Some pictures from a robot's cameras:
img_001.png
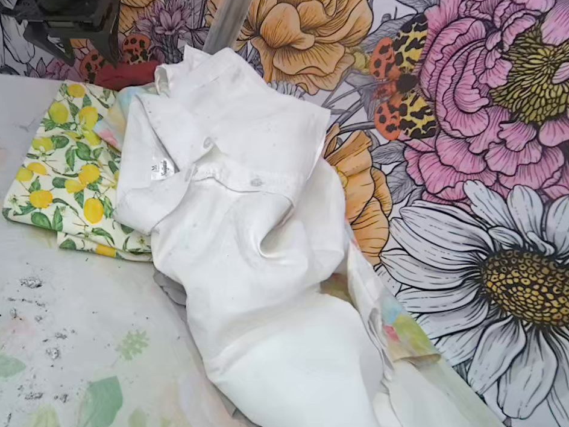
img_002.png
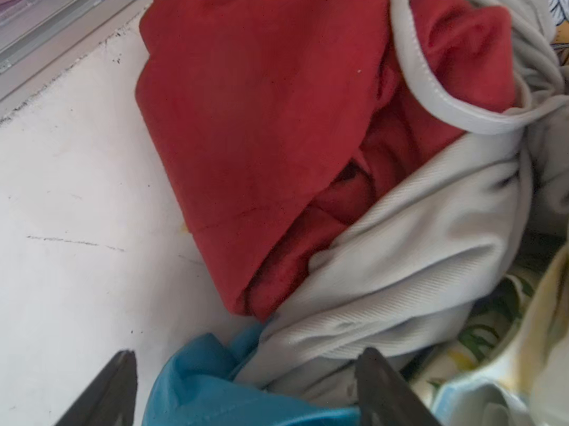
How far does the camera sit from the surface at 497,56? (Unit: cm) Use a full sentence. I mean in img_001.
The surface at 497,56 lies at roughly 56 cm from the camera.
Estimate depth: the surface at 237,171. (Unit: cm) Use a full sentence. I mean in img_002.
The distance from the camera to the surface at 237,171 comes out to 13 cm.
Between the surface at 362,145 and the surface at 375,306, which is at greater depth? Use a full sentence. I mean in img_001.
As for the surface at 362,145 and the surface at 375,306, the farther away is the surface at 362,145.
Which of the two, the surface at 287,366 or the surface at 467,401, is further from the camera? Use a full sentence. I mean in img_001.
Of the surface at 287,366 and the surface at 467,401, the camera is farther from the surface at 467,401.
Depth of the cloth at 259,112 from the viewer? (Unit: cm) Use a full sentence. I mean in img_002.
The range from the camera to the cloth at 259,112 is 13 cm.
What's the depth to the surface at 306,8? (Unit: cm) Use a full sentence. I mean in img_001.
The picture puts the surface at 306,8 at a depth of 72 cm.
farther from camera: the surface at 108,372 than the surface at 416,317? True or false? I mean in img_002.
false
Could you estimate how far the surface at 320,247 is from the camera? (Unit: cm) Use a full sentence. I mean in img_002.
In camera coordinates, the surface at 320,247 has a depth of 15 cm.
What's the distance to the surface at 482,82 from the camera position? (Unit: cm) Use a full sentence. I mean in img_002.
The surface at 482,82 has a depth from the camera of 14 cm.
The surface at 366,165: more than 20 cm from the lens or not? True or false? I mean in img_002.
false
